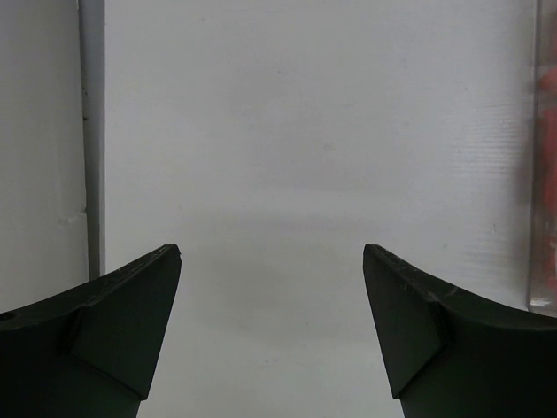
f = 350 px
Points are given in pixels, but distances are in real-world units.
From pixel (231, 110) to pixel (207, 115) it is 2.6 cm.
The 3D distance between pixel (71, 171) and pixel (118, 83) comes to 14.8 cm.
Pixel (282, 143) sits 29.5 cm from the camera.
